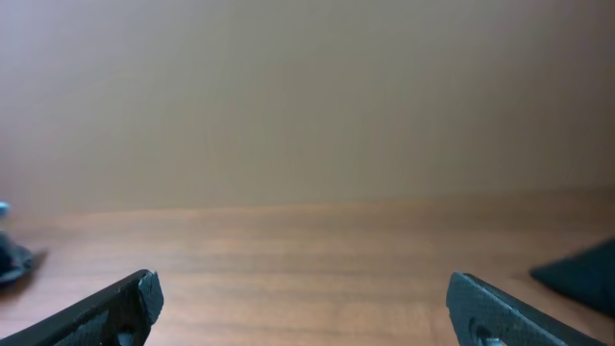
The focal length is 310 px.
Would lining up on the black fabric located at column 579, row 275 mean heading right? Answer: Yes
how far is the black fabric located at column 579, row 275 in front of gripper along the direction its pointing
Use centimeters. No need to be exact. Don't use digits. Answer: Twenty centimetres
